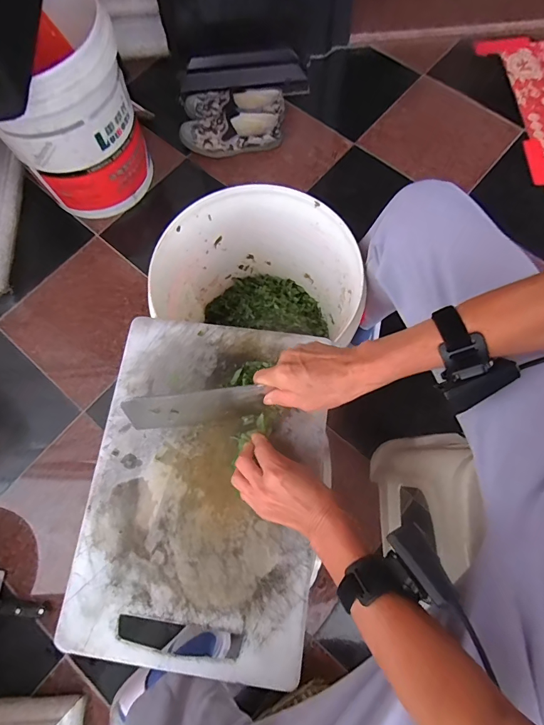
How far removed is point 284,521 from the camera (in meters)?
0.421

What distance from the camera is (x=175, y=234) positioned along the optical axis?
61.7 centimetres

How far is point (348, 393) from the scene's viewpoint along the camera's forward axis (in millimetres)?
374

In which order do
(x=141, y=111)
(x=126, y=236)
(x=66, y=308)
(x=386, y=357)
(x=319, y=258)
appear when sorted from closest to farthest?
(x=386, y=357) < (x=319, y=258) < (x=66, y=308) < (x=141, y=111) < (x=126, y=236)

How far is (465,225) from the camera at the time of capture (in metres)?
0.407

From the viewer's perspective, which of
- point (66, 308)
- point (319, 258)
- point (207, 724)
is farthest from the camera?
point (66, 308)

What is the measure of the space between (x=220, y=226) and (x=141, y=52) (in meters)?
0.762

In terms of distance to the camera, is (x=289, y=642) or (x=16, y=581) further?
(x=16, y=581)

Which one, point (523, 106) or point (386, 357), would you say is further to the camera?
point (523, 106)

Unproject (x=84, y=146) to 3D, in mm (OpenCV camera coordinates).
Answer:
(-365, -420, 768)

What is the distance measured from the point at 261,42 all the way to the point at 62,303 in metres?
0.819

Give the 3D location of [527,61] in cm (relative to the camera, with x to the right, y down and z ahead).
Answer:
(69.8, -82.4, 107.9)

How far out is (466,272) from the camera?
40.4 centimetres

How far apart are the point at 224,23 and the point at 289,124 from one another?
0.858 feet

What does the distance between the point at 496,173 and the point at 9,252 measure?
1.196m

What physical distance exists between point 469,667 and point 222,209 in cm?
63.2

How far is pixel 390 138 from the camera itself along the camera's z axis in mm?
1024

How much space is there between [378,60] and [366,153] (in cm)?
33.4

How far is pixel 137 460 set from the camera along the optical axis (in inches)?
19.52

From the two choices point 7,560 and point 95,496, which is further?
point 7,560

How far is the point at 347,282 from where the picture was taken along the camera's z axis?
646mm

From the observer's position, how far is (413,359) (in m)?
0.350

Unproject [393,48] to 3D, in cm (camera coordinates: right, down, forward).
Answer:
(33.4, -86.6, 108.8)
